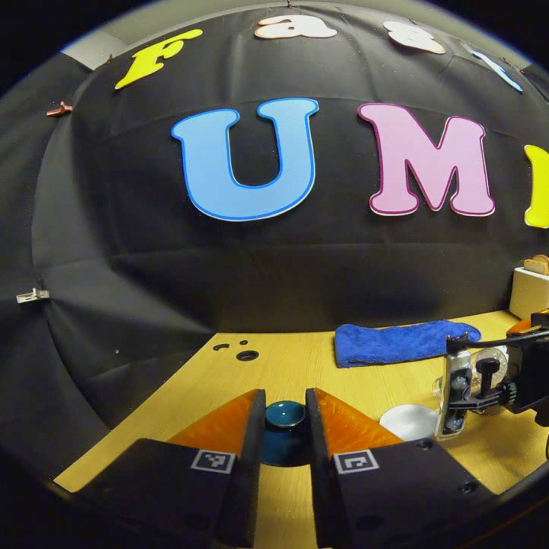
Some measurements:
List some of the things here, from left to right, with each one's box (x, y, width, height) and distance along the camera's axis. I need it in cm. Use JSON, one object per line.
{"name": "blue letter U", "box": [172, 98, 147, 123], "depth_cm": 46.6}
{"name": "blue towel", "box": [334, 320, 147, 48], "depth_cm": 53.2}
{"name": "pink letter M", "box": [358, 103, 137, 113], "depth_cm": 40.4}

